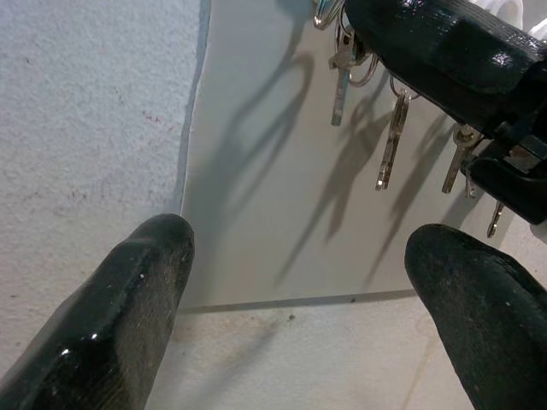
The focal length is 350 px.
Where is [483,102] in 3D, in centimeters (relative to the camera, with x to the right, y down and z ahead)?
(6.5, -3.3, 10.9)

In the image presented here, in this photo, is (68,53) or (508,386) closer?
(508,386)

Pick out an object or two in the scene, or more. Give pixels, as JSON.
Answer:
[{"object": "keys", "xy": [338, 84]}]

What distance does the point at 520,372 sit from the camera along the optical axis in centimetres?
6.1

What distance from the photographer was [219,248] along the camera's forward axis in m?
0.20

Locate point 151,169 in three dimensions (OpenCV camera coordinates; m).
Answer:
(-0.063, -0.018, 0.174)

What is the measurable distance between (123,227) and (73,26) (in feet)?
0.31

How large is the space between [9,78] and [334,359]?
0.948 feet

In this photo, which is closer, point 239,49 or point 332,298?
point 239,49

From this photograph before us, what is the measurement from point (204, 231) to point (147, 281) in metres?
0.13

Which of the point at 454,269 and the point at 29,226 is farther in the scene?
the point at 29,226

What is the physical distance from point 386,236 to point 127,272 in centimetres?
22.1

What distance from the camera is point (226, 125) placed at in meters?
0.18

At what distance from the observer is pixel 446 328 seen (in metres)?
0.08

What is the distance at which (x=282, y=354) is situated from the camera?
10.56 inches

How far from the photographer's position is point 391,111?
21.3 centimetres

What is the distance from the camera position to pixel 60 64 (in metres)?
0.14

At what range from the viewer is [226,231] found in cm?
20.2
